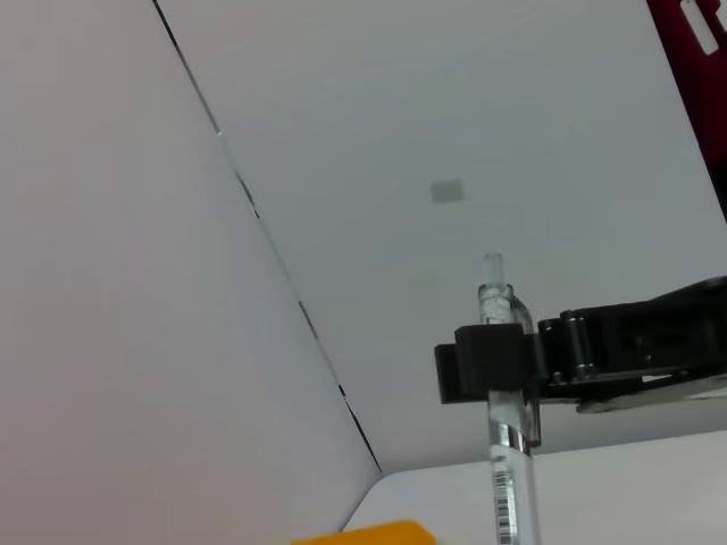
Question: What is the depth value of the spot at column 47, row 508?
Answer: About 0.45 metres

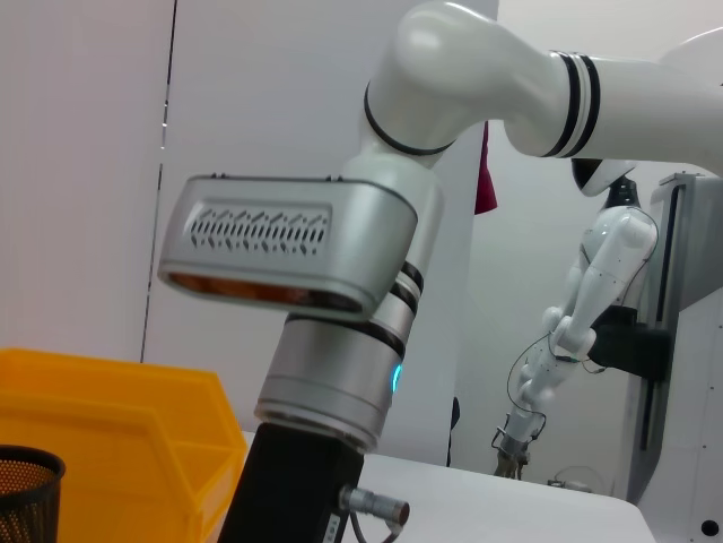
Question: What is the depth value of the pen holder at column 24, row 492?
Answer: About 0.34 metres

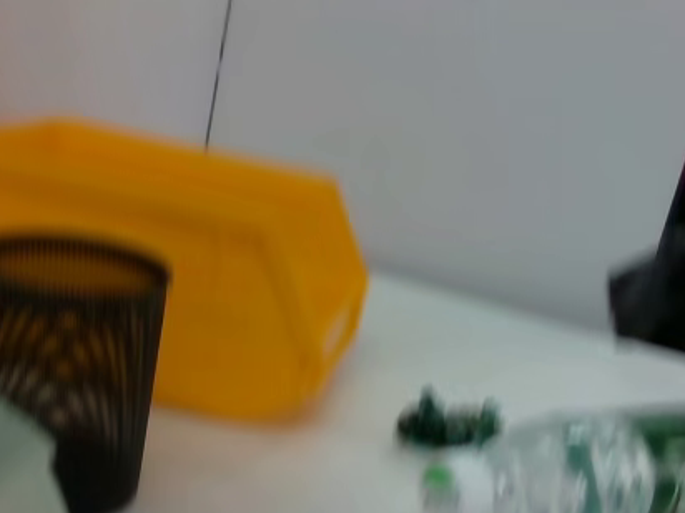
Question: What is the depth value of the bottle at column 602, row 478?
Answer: About 0.44 metres

